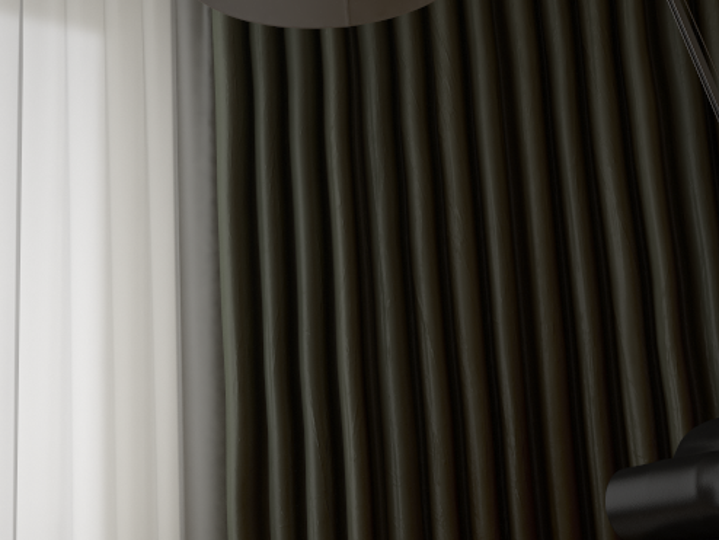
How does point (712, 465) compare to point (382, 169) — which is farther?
point (382, 169)

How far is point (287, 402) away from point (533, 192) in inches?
31.3

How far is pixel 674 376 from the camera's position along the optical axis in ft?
9.88

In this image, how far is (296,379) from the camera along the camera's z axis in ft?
10.5

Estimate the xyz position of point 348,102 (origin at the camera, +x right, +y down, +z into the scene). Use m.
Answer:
(-0.03, -0.43, 3.32)

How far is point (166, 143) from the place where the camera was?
133 inches

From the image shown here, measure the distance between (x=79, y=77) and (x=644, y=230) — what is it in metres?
1.47

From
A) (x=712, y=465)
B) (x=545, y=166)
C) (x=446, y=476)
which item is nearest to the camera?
(x=712, y=465)

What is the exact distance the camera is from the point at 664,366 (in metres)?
3.04

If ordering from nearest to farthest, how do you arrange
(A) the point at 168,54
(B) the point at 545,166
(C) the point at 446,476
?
(C) the point at 446,476 < (B) the point at 545,166 < (A) the point at 168,54

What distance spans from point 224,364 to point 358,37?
0.92 metres

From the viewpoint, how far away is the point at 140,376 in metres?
3.14

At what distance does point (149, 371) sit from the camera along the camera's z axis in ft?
10.3

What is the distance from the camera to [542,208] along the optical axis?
10.4ft

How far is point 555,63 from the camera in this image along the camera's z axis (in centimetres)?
327

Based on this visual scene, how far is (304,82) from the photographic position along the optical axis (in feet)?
10.9

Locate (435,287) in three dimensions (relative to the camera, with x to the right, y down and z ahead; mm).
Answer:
(185, 42, 3140)

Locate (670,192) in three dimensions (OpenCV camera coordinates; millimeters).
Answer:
(764, -190, 3197)

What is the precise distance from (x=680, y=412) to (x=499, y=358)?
0.43 meters

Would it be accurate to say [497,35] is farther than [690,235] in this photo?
Yes

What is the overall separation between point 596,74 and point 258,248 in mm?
959

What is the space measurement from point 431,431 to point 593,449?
38 centimetres

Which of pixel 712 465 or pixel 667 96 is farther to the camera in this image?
pixel 667 96
